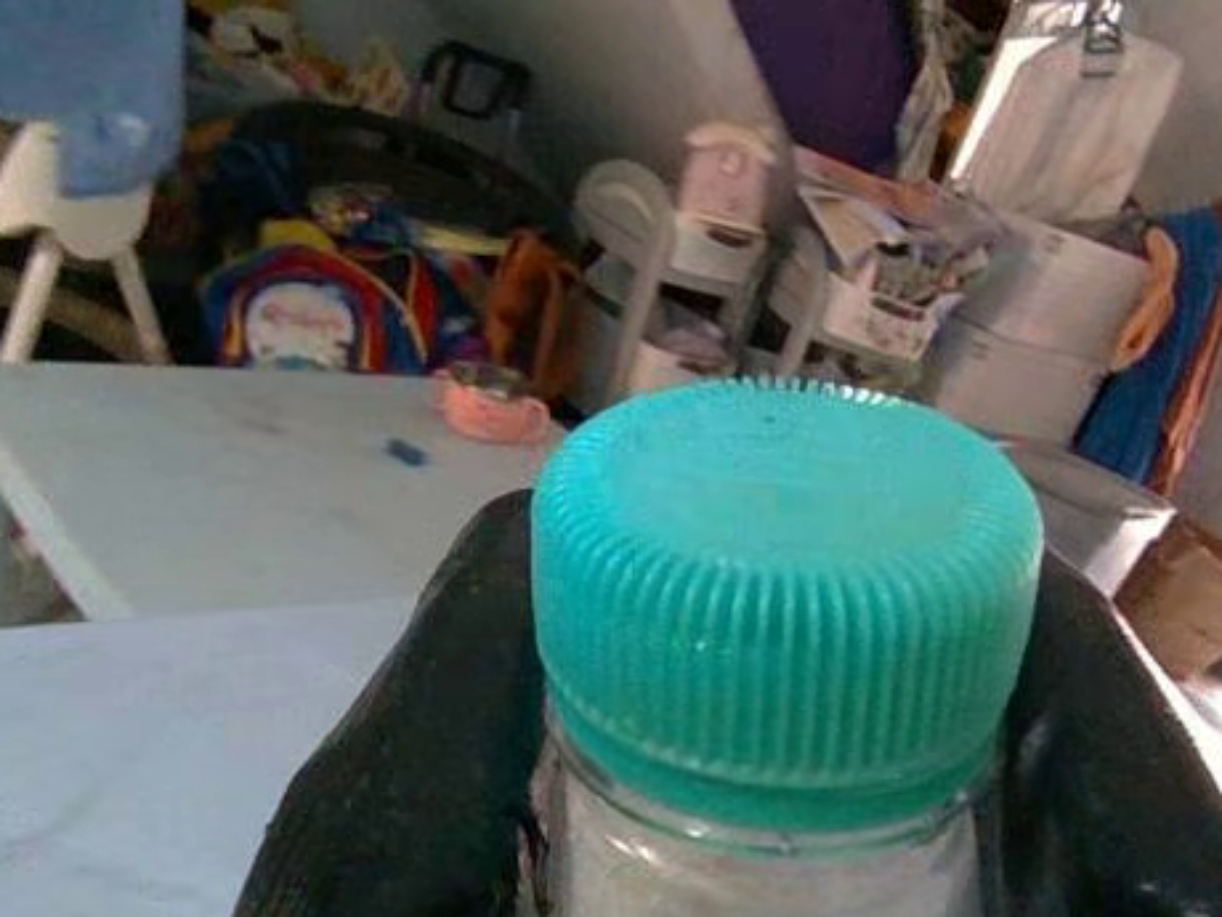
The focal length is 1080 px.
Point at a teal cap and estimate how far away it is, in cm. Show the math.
Pixel: (787, 572)
Edge pixels: (535, 607), (1032, 607)
Span in the image = 1032 - 535 = 497 px
True span ≈ 3.0 cm
Depth = focal length * true span / span in the image = 1080 * 3.0 / 497 = 6.5 cm
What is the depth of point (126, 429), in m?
1.039
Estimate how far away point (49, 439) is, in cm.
97.5
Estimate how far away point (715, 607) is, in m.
0.060
